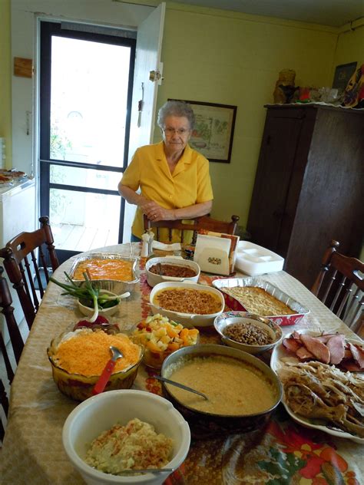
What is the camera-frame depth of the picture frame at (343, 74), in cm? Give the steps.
Opposite edges: (353, 61), (339, 90)
Physical size across the view ≈ 26.8 cm
Apparent size = sqrt((353 - 339)^2 + (90 - 61)^2) = 32 px
Focal length ≈ 370 px
Depth = focal length * physical size / apparent size = 370 * 26.8 / 32 = 309.9 cm
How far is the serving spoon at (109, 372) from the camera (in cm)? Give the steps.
Opposite edges: (116, 347), (97, 394)
Physical size across the view ≈ 11.1 cm
Apparent size = sqrt((116 - 97)^2 + (394 - 347)^2) = 51 px
Depth = focal length * physical size / apparent size = 370 * 11.1 / 51 = 80.5 cm
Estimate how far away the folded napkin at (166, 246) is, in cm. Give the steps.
Opposite edges: (151, 245), (181, 247)
Physical size across the view ≈ 15.8 cm
Apparent size = sqrt((181 - 151)^2 + (247 - 245)^2) = 30 px
Depth = focal length * physical size / apparent size = 370 * 15.8 / 30 = 194.9 cm
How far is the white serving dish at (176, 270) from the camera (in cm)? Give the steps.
Opposite edges: (145, 274), (200, 267)
Physical size across the view ≈ 24.0 cm
Apparent size = sqrt((200 - 145)^2 + (274 - 267)^2) = 55 px
Depth = focal length * physical size / apparent size = 370 * 24.0 / 55 = 161.5 cm
